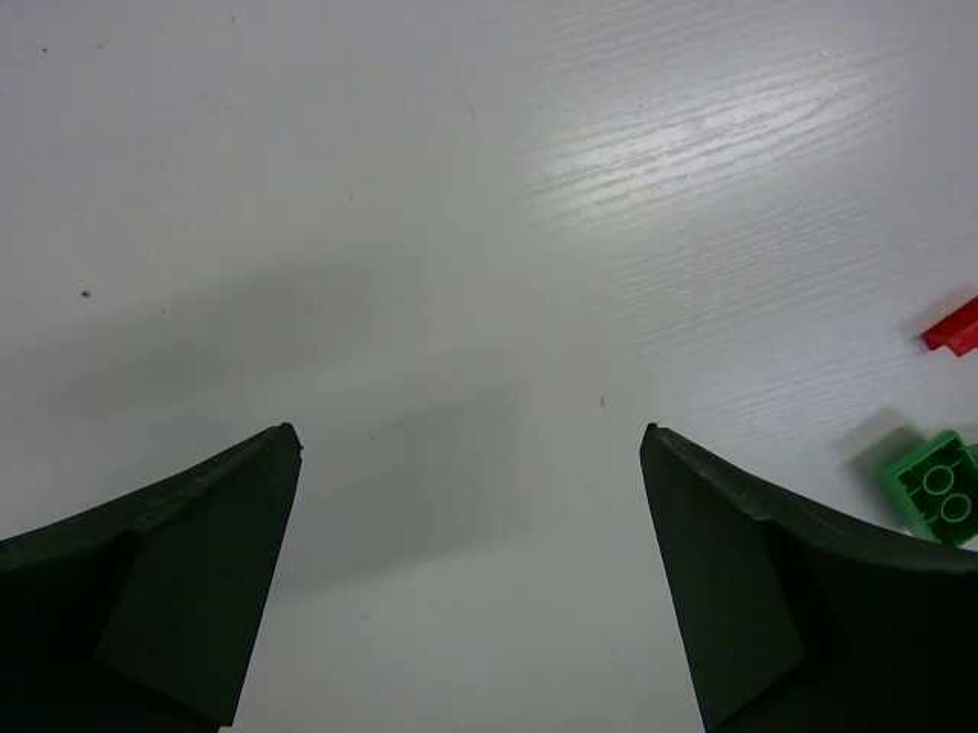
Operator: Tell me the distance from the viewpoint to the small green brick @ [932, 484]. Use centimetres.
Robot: Roughly 25.2 centimetres
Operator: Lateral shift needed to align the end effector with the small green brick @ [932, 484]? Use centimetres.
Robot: Right 19.4 centimetres
